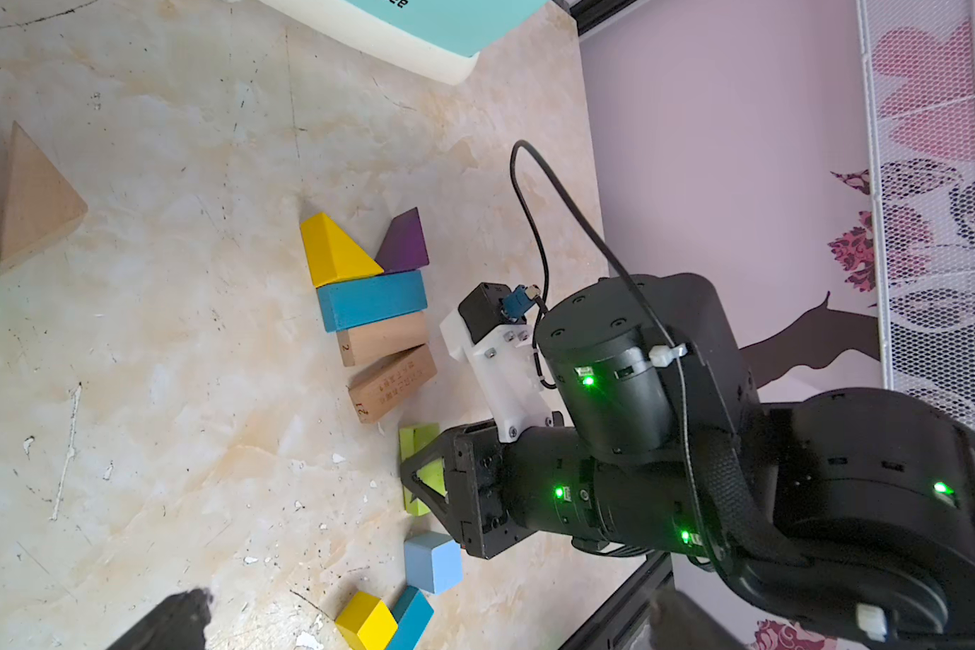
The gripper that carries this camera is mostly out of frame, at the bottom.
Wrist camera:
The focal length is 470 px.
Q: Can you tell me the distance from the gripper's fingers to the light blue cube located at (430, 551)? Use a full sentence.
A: Measured at the fingertips, my distance to the light blue cube located at (430, 551) is 0.256m.
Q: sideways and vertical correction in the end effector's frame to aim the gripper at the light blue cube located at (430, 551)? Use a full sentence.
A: To center the light blue cube located at (430, 551) on the tool axis, the gripper moves 0.009m right and 0.183m down.
